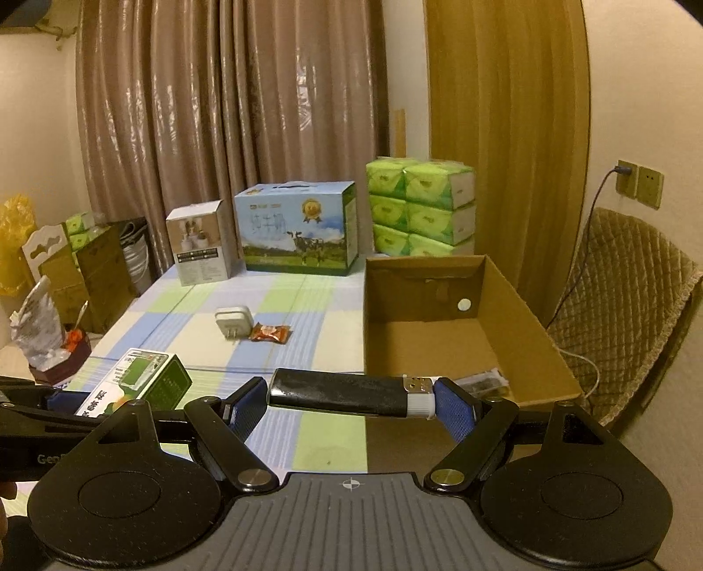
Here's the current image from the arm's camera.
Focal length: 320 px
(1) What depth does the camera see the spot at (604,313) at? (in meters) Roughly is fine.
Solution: 0.65 meters
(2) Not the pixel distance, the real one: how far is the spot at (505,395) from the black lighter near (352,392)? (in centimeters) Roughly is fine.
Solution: 37 centimeters
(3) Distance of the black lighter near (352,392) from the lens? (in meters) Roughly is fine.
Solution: 0.14 meters
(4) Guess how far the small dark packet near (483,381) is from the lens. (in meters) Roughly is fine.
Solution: 0.42 meters
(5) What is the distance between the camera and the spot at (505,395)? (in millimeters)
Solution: 417 millimeters
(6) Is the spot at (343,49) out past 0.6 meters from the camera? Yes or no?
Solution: yes
